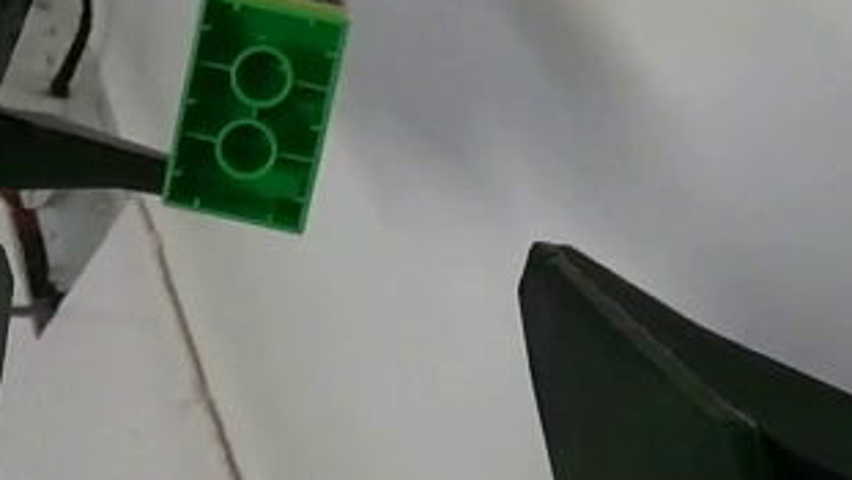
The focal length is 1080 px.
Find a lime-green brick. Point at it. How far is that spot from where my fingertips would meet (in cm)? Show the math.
Where the fingertips would meet: at (265, 268), depth ≈ 14.9 cm
Lime-green brick: at (261, 72), depth ≈ 23.3 cm
Forward = object depth - fingertip depth = 23.3 - 14.9 = 8.4 cm
Right of the fingertips ≈ -0.2 cm
Down from the fingertips ≈ -3.0 cm
Straight-line distance = √(forward² + right² + down²) = √(8.4² + (-0.2)² + (-3.0)²) = 8.9 cm
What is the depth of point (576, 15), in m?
0.370
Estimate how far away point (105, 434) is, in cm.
56.6
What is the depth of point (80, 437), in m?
0.587
